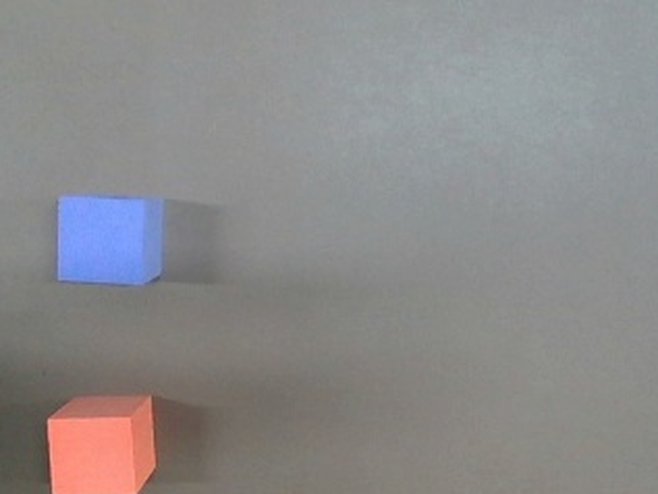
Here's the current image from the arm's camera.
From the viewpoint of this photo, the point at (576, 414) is 62.5 centimeters away.
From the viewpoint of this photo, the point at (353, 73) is 60.3 centimeters away.
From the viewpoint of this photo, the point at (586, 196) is 60.6 centimeters away.
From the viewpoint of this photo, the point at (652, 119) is 59.7 centimeters away.
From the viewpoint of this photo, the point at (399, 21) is 59.8 centimeters away.
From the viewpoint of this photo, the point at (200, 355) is 63.3 centimeters away.
